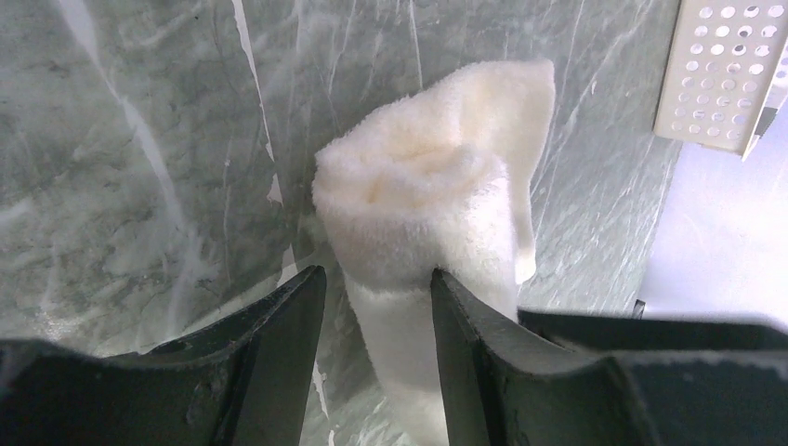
Measured along the approach axis, the fingertips are short of the white perforated basket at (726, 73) by twenty-five centimetres.
The white towel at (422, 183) is positioned to the gripper's right.
Compared with the fingertips, the white perforated basket sits off to the side by thirty centimetres right.
